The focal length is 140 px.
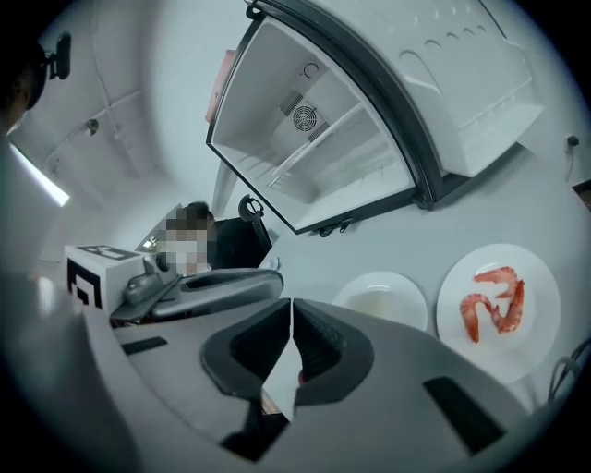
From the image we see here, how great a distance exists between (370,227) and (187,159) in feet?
6.535

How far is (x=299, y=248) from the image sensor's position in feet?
1.740

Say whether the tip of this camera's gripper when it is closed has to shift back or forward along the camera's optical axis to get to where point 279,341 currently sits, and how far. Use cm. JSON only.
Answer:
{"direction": "back", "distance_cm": 1.9}

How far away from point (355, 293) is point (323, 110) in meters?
0.495

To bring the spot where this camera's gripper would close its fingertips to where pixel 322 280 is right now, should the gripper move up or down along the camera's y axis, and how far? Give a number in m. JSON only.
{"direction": "down", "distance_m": 0.063}

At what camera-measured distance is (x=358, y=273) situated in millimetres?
259

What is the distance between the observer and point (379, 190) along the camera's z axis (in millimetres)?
282

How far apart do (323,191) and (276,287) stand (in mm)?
504

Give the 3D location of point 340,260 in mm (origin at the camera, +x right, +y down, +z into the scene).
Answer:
(110, 69, 325)

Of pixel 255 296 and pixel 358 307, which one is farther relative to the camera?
pixel 358 307

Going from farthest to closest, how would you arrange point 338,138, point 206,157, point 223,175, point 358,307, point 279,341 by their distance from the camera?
point 223,175 → point 206,157 → point 338,138 → point 358,307 → point 279,341

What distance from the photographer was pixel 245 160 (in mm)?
424

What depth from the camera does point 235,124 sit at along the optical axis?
35.8cm

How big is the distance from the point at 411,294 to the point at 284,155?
0.578 metres

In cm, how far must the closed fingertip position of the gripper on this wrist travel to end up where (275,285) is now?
1.3

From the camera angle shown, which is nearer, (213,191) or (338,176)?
(338,176)

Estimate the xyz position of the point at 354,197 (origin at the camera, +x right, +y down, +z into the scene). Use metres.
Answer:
(0.157, -0.093, 0.346)

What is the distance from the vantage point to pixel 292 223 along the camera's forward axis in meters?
0.489

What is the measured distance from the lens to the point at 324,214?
406mm

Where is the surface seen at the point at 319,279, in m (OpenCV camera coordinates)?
(0.060, 0.117, 0.335)

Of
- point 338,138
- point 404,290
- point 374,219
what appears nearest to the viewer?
point 404,290

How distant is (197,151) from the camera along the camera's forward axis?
45.21 inches

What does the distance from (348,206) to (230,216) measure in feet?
7.630

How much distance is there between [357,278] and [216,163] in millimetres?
1488

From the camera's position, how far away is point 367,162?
40.2 cm

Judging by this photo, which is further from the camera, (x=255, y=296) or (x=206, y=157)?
(x=206, y=157)

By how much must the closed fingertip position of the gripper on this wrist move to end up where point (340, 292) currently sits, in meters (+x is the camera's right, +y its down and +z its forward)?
(0.092, 0.059, 0.136)
